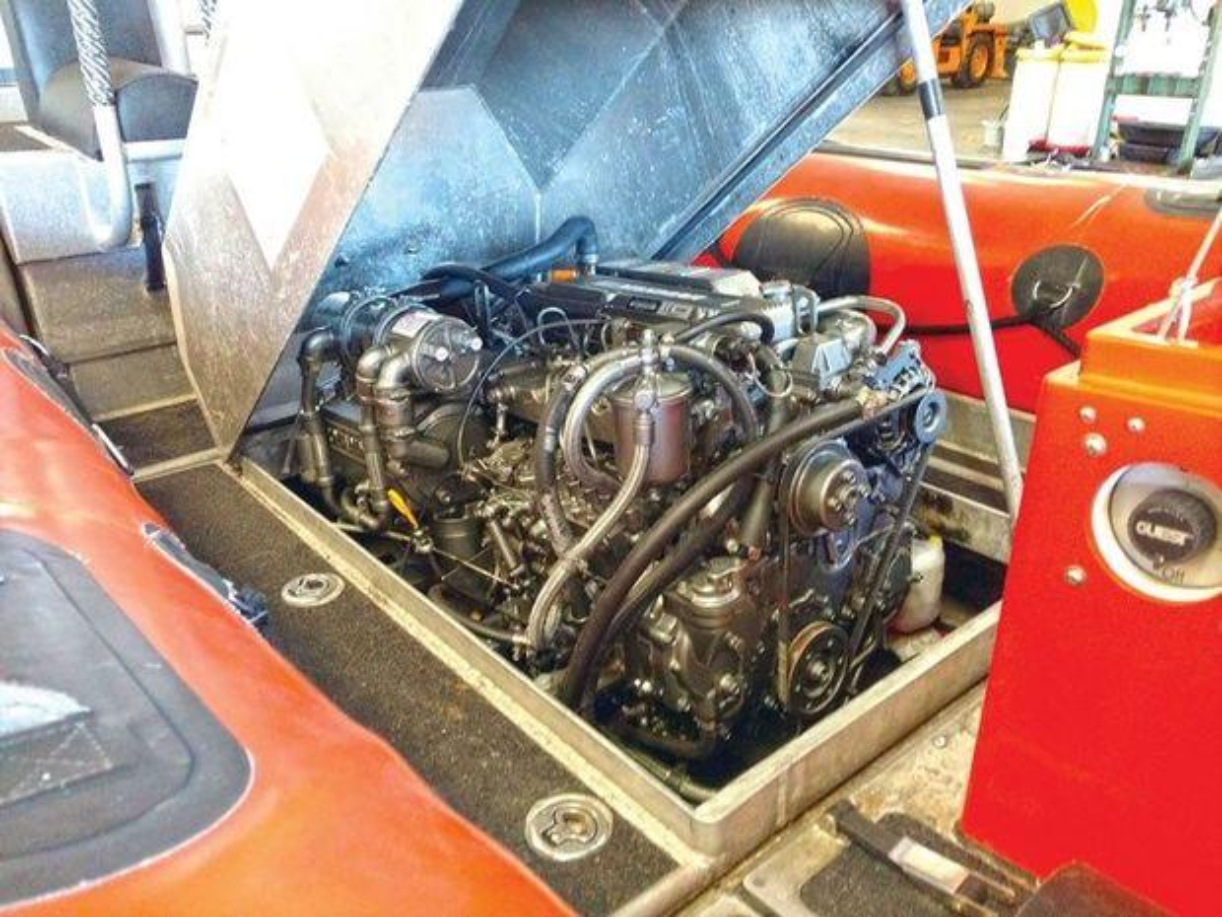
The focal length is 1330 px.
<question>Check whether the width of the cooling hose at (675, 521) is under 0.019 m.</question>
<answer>Nope.</answer>
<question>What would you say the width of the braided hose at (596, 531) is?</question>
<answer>Maybe 0.03 m.</answer>
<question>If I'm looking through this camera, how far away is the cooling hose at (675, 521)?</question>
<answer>The cooling hose at (675, 521) sits about 1.79 m away.</answer>
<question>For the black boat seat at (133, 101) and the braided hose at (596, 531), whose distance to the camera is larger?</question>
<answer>The black boat seat sits farther back.</answer>
